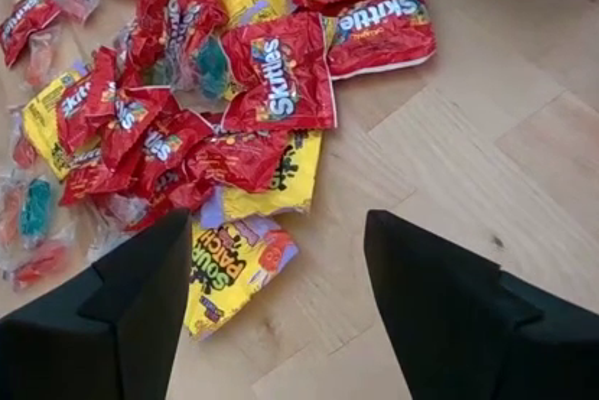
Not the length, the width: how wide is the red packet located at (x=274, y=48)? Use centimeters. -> 6.4 centimeters
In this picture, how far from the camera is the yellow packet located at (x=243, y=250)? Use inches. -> 10.8 inches
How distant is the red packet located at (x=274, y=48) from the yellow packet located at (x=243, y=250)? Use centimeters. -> 13.2 centimeters
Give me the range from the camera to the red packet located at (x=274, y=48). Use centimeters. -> 31.0 centimeters
